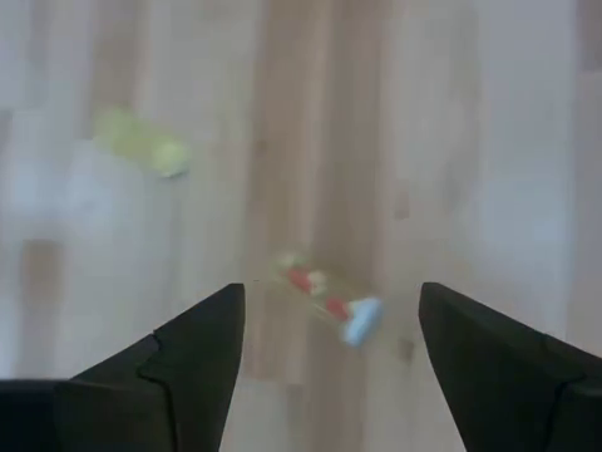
i need the depth for the surface at (29, 260) roughly 30.0 centimeters
What is the true 3D distance from the surface at (107, 186) to the surface at (261, 173)? roughly 11.7 centimeters
Let me know the depth of the surface at (230, 185). roughly 25.7 centimeters
Is the surface at (454, 352) less than 5 centimeters from the camera? nope
